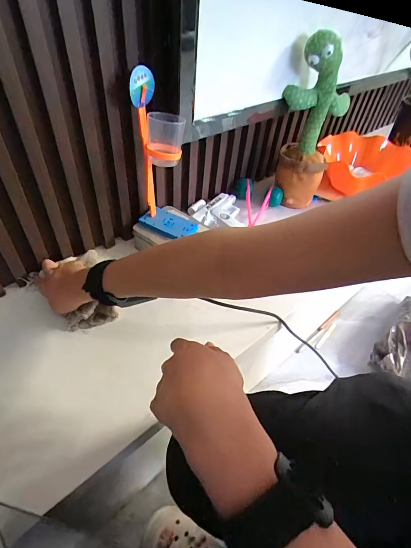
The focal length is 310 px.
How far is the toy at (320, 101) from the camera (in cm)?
63.5
